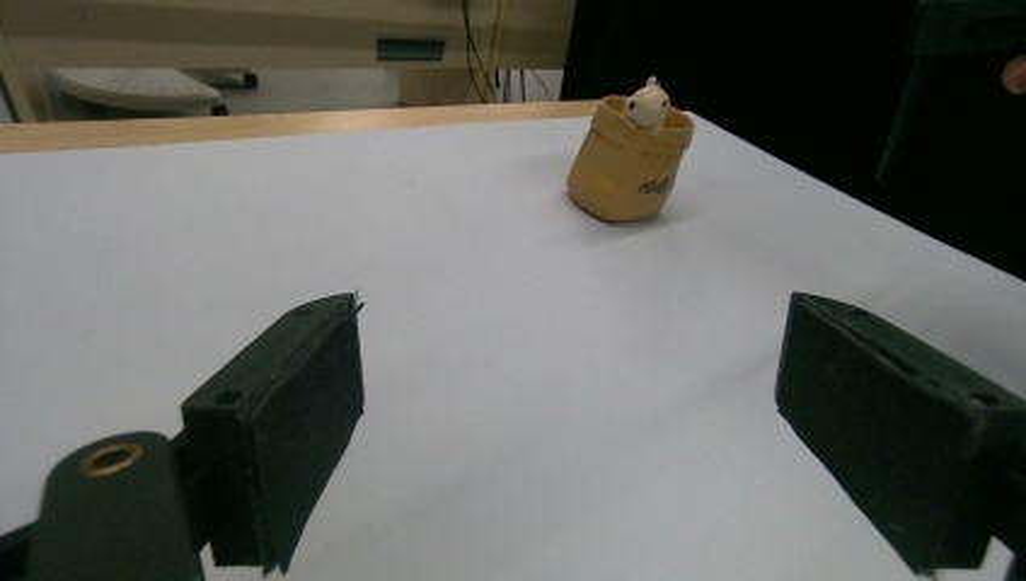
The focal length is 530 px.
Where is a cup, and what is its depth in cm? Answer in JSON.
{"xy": [632, 165], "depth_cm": 37.6}
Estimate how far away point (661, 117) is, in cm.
35.3
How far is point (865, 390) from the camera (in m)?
0.077
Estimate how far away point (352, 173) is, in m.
0.391
